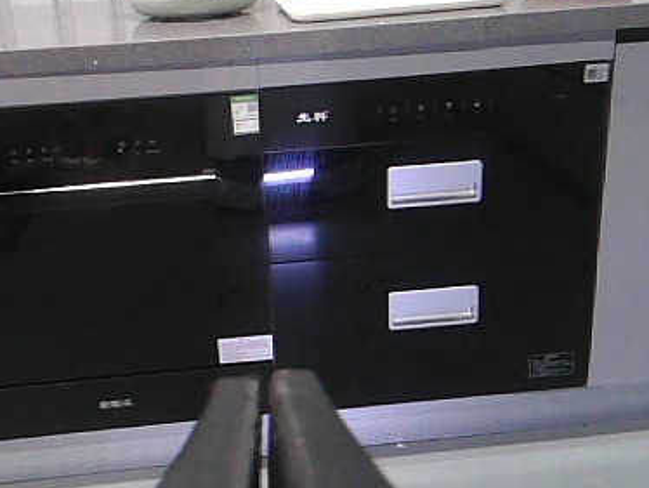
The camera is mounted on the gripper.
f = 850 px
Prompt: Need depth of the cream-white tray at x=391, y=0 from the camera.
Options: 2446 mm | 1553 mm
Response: 1553 mm

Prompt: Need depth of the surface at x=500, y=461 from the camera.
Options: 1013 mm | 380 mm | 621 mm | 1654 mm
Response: 1654 mm

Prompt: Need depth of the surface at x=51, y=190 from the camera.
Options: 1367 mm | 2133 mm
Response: 1367 mm

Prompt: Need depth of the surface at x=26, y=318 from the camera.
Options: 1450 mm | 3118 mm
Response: 1450 mm

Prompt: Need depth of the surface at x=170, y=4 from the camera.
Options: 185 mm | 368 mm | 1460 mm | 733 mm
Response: 1460 mm

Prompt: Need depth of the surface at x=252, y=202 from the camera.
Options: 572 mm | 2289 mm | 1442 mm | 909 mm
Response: 1442 mm

